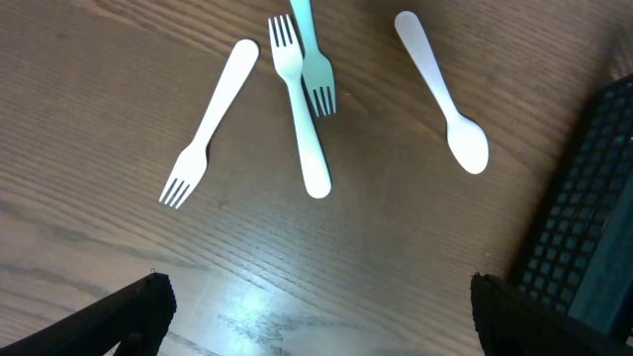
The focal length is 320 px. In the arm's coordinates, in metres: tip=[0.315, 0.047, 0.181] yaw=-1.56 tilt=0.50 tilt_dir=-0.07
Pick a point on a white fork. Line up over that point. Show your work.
White fork: pixel (190, 167)
Spot straight below the gripper: (308, 224)
Gap right in the image ≈ -0.105 m
Gap up in the image ≈ 0.049 m
Image right, in the arm's axes = (cos(yaw), sin(yaw)) = (cos(-1.56), sin(-1.56)) = (0.011, -1.000)
Image up, in the arm's axes = (-sin(yaw), cos(yaw)) = (1.000, 0.011)
Move = gap right × image right + gap up × image up = -0.105 × (0.011, -1.000) + 0.049 × (1.000, 0.011) = (0.048, 0.106) m
New position = tip + move = (0.315, 0.047) + (0.048, 0.106) = (0.363, 0.153) m
Length of the move = √(0.048² + 0.106²) = 0.116 m
Lined up to begin with (within 0.02 m)? 0.116 ≥ 0.02, so no
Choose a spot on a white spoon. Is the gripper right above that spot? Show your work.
White spoon: pixel (465, 133)
Spot straight below the gripper: (308, 224)
Gap right in the image ≈ 0.138 m
Gap up in the image ≈ 0.083 m
Image right, in the arm's axes = (cos(yaw), sin(yaw)) = (cos(-1.56), sin(-1.56)) = (0.011, -1.000)
Image up, in the arm's axes = (-sin(yaw), cos(yaw)) = (1.000, 0.011)
Move = gap right × image right + gap up × image up = 0.138 × (0.011, -1.000) + 0.083 × (1.000, 0.011) = (0.085, -0.137) m
New position = tip + move = (0.315, 0.047) + (0.085, -0.137) = (0.400, -0.090) m
Length of the move = √(0.085² + (-0.137)²) = 0.161 m
Lined up (within 0.02 m)? 0.161 ≥ 0.02, so no
